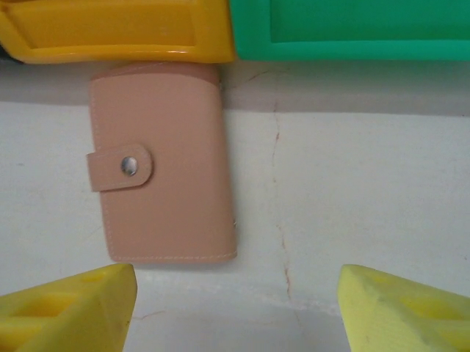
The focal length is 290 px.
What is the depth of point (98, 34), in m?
0.132
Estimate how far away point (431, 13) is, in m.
0.099
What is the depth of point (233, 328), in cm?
16.0
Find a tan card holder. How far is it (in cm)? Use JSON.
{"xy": [158, 164], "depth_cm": 14.6}
